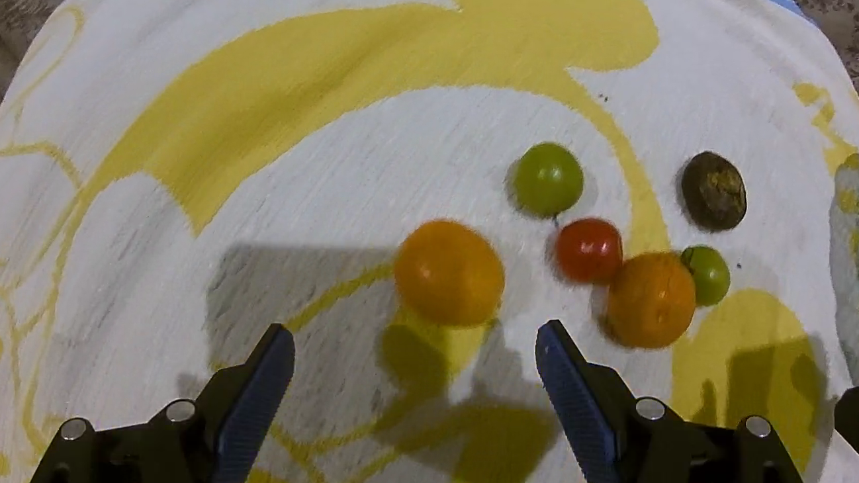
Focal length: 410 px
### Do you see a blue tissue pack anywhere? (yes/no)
No

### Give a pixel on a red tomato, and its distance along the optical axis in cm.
(x=589, y=249), 14.6 centimetres

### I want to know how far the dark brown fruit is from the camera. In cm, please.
15.6

